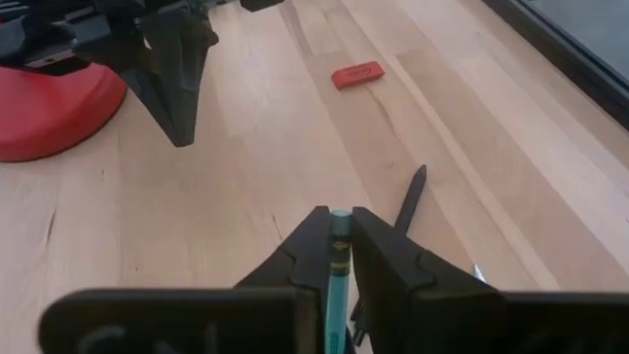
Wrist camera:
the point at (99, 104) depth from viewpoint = 30.2 centimeters
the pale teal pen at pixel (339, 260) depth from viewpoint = 10.5 centimeters
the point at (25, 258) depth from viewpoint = 23.9 centimeters
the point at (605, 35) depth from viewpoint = 179.4 centimeters
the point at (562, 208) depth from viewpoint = 25.8 centimeters
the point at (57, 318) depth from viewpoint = 3.4 centimeters
